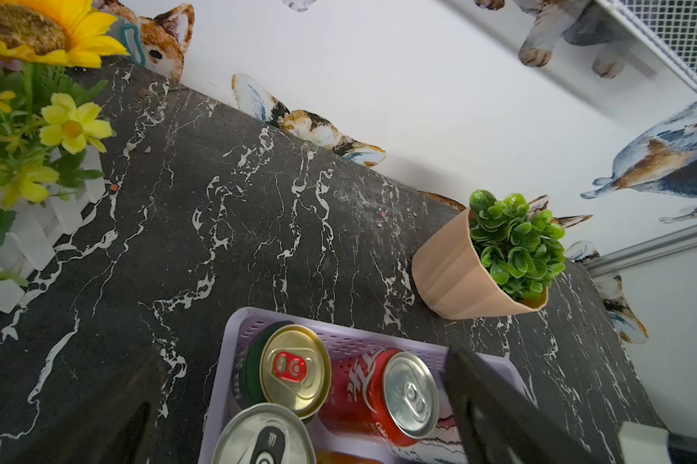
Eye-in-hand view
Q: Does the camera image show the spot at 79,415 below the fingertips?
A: Yes.
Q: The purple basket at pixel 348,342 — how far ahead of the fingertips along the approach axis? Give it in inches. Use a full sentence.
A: Only counting the approach direction, the purple basket at pixel 348,342 is forward of the fingertip plane by 4.8in.
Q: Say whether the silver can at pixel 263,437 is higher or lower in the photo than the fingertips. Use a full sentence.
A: The silver can at pixel 263,437 is lower in the photo.
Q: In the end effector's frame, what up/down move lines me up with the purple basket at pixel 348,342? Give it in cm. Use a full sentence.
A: The up/down move of the end effector in its own frame that lines it up with the purple basket at pixel 348,342 is 14.9cm down.
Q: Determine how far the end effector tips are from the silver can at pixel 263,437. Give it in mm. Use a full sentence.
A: The silver can at pixel 263,437 lies roughly 102mm from the fingertips.
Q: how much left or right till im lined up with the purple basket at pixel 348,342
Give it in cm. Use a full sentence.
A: The off-center distance of the purple basket at pixel 348,342 from the gripper centerline is 3.7cm right.
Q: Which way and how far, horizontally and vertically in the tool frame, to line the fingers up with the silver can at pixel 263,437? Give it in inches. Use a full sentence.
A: In the end effector's frame, pointing the fingers straight at the silver can at pixel 263,437 calls for a shift of 1.0in left and 3.8in down.
